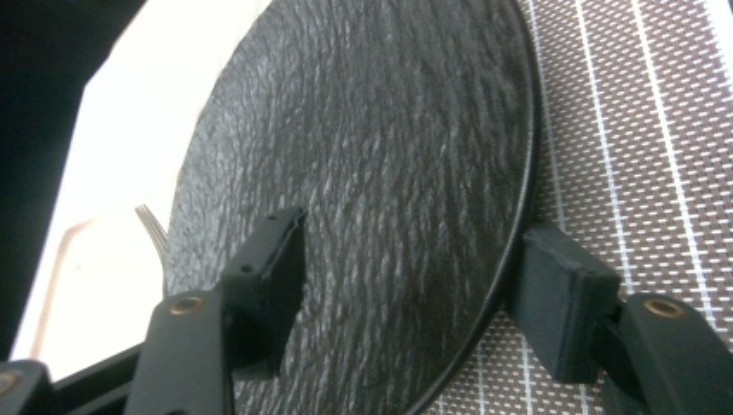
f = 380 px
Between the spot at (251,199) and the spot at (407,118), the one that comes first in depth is the spot at (407,118).
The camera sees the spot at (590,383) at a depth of 7.1 centimetres.
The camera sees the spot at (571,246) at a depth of 7.0 centimetres.
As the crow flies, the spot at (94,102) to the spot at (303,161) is 60.4 centimetres.
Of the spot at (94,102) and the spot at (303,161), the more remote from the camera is the spot at (94,102).
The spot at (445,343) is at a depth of 9.1 centimetres.
